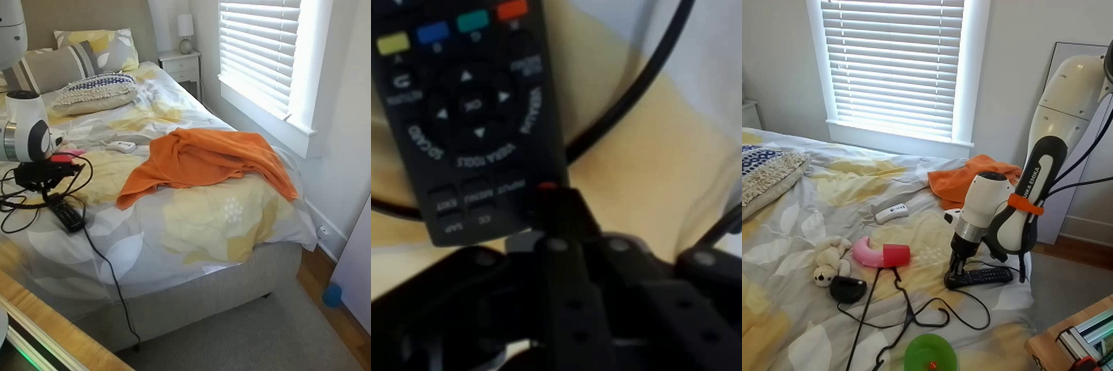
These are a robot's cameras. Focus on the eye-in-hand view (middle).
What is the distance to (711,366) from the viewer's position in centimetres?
8.6

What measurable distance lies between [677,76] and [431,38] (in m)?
0.085

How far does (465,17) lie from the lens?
13.0 cm

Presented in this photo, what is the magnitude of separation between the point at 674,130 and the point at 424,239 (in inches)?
3.75

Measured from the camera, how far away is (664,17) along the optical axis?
164 mm

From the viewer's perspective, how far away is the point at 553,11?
0.151 metres

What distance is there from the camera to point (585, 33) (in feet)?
0.519

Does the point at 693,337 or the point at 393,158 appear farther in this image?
the point at 393,158

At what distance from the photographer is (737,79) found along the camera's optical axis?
7.27 inches

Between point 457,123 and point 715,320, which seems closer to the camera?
point 715,320

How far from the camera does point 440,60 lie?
0.439ft

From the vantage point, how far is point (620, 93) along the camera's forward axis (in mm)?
174

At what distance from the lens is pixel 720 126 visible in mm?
194

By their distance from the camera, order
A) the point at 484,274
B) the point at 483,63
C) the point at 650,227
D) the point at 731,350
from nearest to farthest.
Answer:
the point at 731,350 < the point at 484,274 < the point at 483,63 < the point at 650,227

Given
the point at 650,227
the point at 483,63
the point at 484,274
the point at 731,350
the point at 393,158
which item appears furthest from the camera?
the point at 650,227

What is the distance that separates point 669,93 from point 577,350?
0.114 m

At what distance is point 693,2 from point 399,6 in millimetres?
87

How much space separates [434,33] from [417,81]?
1.4 centimetres

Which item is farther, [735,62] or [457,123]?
[735,62]

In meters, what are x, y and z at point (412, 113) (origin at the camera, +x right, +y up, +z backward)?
(-0.040, 0.020, -0.139)

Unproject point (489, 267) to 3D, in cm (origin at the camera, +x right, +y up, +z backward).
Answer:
(-1.5, -1.8, -11.6)

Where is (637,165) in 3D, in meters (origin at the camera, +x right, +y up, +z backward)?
(0.028, 0.007, -0.193)

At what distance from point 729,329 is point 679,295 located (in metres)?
0.011
